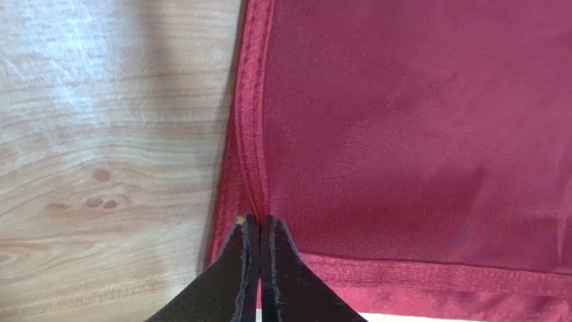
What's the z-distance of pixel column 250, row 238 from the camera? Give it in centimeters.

12.3 cm

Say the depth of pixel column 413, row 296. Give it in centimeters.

21.8 cm

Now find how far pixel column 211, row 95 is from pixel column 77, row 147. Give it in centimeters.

4.5 cm

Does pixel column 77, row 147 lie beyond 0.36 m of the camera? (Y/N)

N

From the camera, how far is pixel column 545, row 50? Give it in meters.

0.179 m

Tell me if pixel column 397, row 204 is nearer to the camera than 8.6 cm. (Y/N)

N

